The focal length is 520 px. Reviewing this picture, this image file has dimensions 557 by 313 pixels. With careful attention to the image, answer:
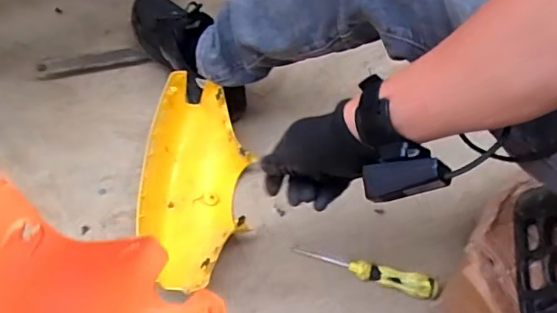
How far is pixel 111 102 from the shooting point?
0.884 m

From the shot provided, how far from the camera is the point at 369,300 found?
0.734m

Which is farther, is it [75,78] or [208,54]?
[75,78]

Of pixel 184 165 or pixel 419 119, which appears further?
pixel 184 165

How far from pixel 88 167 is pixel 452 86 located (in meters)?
0.617

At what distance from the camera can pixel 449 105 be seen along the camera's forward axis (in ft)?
1.311

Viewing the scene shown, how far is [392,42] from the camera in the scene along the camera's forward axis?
0.520 metres

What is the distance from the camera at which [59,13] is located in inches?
38.66

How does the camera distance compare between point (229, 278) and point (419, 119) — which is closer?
point (419, 119)

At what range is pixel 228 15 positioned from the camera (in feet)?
2.391

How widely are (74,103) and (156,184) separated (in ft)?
0.705

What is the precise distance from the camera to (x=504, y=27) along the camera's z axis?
0.344m

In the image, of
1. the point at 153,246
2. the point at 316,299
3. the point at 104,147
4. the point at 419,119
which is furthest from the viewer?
the point at 104,147

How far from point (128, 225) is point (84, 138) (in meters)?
0.177

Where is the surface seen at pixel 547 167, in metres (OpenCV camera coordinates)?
(0.231, 0.010, 0.451)

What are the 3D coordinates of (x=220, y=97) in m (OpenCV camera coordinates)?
(-0.087, -0.087, 0.775)

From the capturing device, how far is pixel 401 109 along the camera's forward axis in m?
0.427

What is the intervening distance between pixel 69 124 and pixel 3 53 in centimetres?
21.7

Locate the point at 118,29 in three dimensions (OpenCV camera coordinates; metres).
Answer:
(-0.303, -0.239, 0.986)

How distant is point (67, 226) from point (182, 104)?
0.246m

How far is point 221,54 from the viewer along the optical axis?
730mm

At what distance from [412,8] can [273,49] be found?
21.5 centimetres

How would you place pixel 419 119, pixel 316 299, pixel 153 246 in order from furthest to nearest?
pixel 316 299 > pixel 419 119 > pixel 153 246
